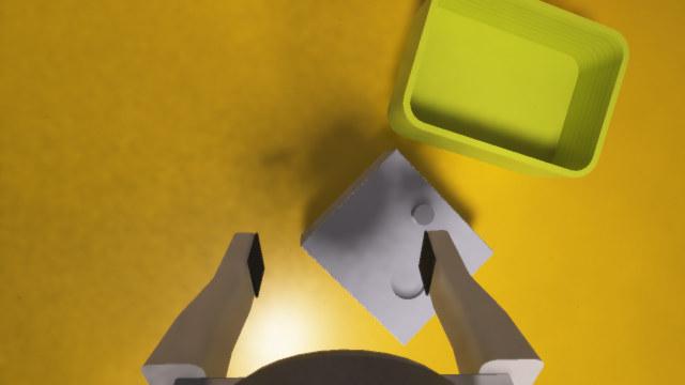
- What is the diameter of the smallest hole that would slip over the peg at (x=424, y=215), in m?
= 0.01
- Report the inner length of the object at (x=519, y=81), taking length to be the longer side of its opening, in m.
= 0.11
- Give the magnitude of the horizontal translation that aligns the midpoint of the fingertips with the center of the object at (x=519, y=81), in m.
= 0.13
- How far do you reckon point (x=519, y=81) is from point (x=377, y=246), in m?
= 0.14
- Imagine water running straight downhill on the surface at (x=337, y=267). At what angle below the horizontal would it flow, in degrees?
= 0
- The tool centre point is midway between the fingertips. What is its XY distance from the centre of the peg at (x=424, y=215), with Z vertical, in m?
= 0.05
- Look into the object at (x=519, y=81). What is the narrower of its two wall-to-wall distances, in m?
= 0.08
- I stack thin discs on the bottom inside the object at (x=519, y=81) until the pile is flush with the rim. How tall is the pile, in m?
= 0.03
